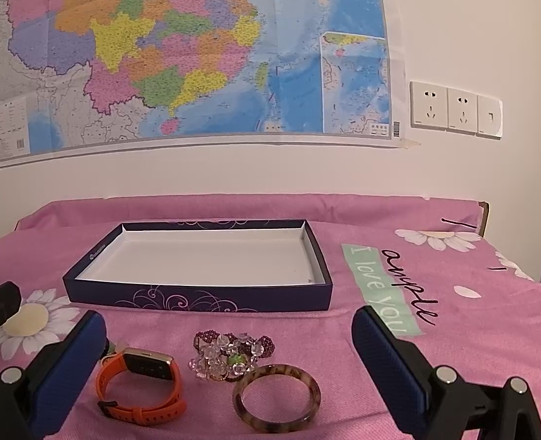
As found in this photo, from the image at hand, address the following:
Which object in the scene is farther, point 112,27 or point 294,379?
point 112,27

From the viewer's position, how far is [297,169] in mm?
548

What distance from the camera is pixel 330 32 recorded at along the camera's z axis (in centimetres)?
46.5

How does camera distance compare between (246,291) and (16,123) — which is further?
(16,123)

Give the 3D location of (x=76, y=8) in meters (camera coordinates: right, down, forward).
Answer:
(-0.383, -0.456, 0.416)

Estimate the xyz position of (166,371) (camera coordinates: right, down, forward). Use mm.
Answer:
(-76, 116, 198)

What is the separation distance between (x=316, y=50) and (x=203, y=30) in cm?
20.5

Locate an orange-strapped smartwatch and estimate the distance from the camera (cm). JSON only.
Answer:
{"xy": [142, 388], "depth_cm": 19.1}

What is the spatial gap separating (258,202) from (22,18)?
28.23 inches

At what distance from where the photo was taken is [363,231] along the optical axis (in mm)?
479

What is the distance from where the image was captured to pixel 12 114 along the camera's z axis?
48.2cm

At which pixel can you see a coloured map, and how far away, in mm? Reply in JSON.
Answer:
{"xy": [191, 31], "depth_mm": 454}

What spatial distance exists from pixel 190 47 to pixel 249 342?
0.489m

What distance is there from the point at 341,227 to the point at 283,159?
162 millimetres

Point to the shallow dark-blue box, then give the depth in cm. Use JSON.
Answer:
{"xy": [198, 299], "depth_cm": 29.0}

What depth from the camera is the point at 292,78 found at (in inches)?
19.42

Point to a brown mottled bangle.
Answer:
(277,400)

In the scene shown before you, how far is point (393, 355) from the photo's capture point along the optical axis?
80 mm

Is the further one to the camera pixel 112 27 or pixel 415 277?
pixel 112 27

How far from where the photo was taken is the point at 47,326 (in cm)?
23.9

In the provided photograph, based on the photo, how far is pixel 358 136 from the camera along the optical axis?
52.9 cm
